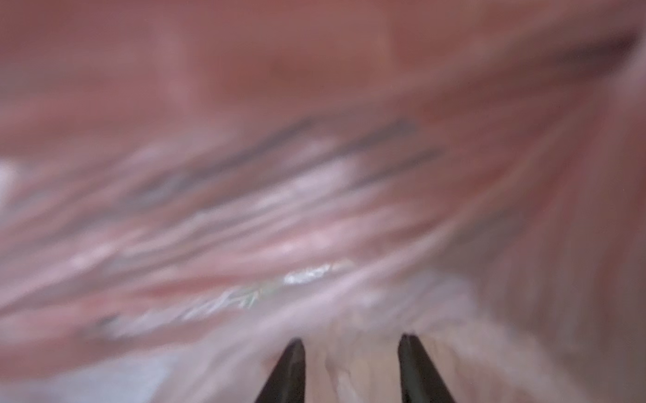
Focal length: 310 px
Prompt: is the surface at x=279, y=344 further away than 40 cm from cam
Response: No.

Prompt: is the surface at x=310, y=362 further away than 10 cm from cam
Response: Yes.

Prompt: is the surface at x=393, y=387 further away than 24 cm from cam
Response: No.

